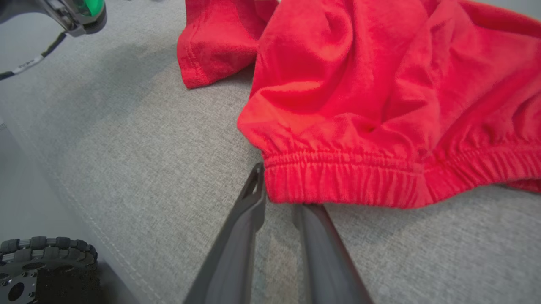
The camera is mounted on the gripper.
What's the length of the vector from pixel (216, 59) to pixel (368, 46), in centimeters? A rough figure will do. about 11 centimeters
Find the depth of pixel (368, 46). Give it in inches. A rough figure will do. about 4 inches
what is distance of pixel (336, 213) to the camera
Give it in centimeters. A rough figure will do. about 11 centimeters
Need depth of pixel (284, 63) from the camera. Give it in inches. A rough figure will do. about 4 inches
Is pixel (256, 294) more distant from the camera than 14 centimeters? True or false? false
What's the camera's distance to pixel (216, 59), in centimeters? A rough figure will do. about 16 centimeters
